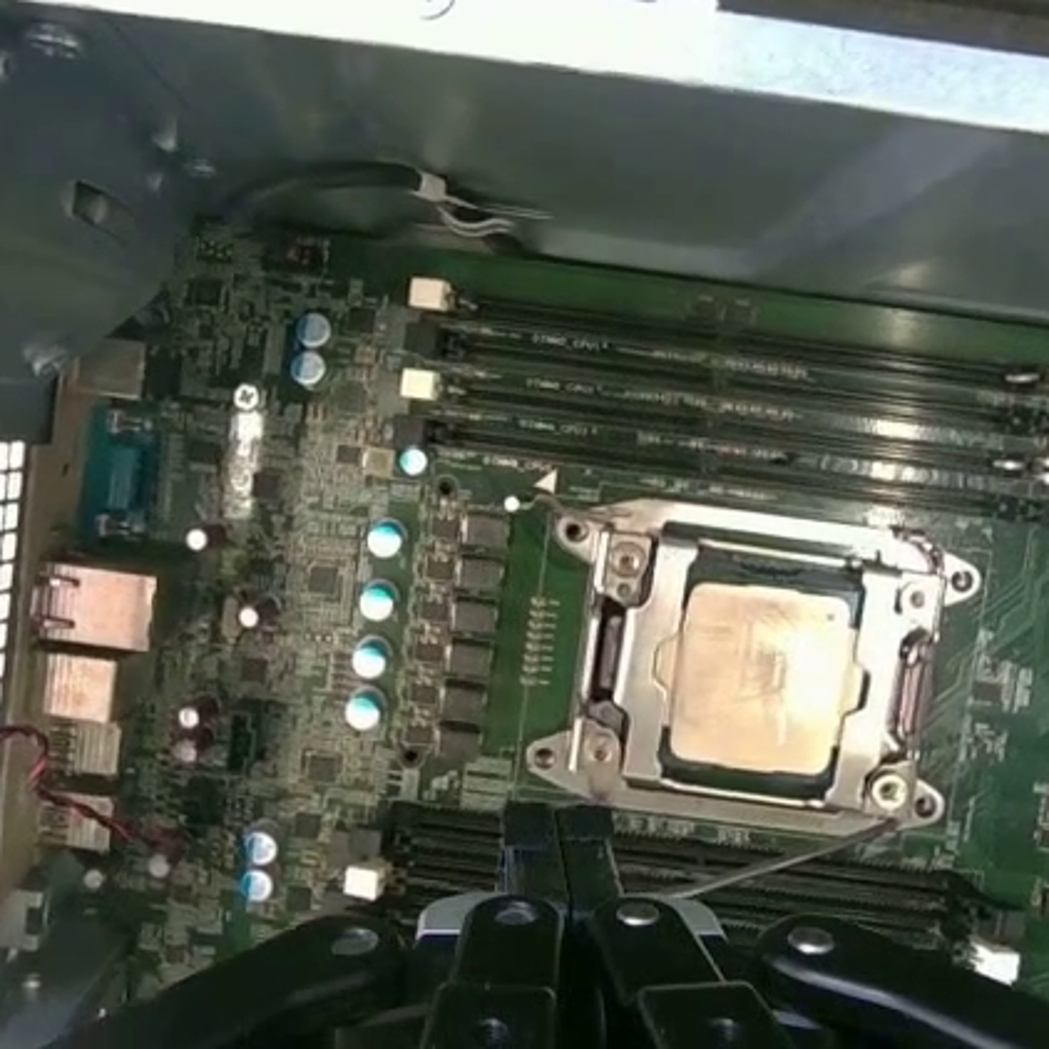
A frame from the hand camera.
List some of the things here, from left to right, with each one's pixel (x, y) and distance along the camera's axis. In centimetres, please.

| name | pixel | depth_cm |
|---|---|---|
| blue capacitor | [257, 886] | 23.4 |
| blue capacitor | [259, 846] | 23.4 |
| blue capacitor | [306, 369] | 22.8 |
| blue capacitor | [314, 331] | 22.8 |
| blue capacitor | [364, 712] | 23.1 |
| blue capacitor | [371, 655] | 23.0 |
| blue capacitor | [379, 600] | 23.0 |
| blue capacitor | [386, 538] | 22.9 |
| blue capacitor | [413, 461] | 22.9 |
| silver CPU processor | [746, 667] | 23.0 |

